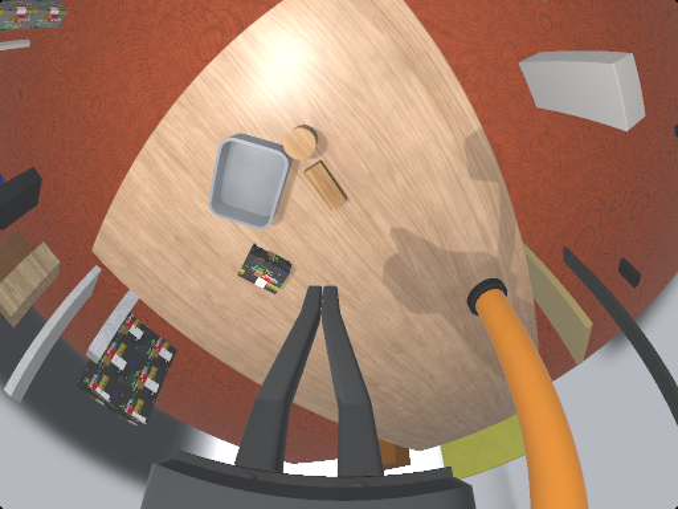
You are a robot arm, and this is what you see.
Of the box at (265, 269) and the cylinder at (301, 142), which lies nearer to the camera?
I'd say the cylinder.
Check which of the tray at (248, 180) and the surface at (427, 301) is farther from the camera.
The surface at (427, 301) is deeper.
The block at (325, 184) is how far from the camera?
The camera is 13.5 inches from the block at (325, 184).
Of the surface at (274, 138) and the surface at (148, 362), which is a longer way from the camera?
My answer is the surface at (148, 362).
